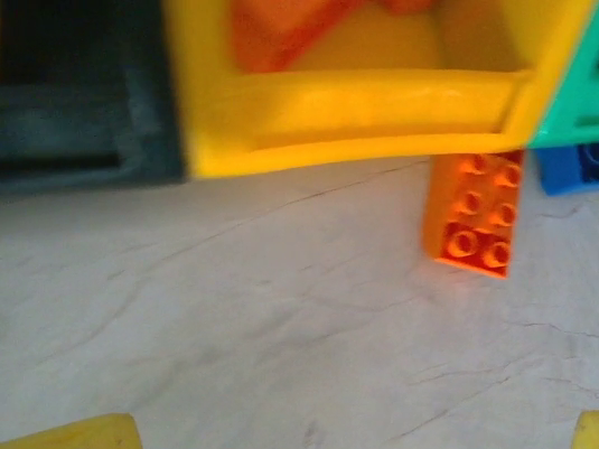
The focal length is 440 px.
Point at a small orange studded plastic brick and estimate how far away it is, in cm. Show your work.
Pixel: (476, 213)
Edge pixels: (427, 201), (516, 215)
Apparent span = √((516 − 427)² + (215 − 201)²) = 90 px
Physical span ≈ 3.5 cm
Distance from the camera = focal length × physical span ÷ apparent span = 440 × 3.5 ÷ 90 = 17.1 cm
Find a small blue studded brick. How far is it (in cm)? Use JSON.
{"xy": [582, 165], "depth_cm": 18.4}
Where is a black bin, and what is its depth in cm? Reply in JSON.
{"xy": [78, 123], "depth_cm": 10.5}
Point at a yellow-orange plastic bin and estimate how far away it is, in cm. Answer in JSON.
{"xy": [358, 106], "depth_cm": 12.9}
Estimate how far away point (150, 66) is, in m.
0.101
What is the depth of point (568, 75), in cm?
14.6
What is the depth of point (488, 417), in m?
0.185
